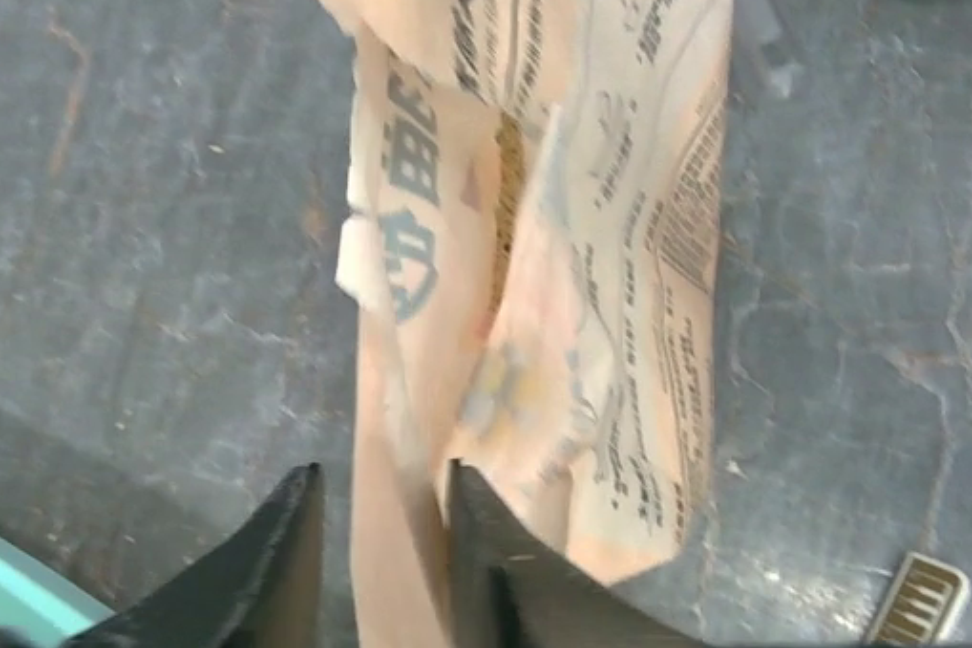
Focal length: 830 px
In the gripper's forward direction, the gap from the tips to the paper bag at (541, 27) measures 11 cm.
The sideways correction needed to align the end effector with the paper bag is 4 cm to the right.
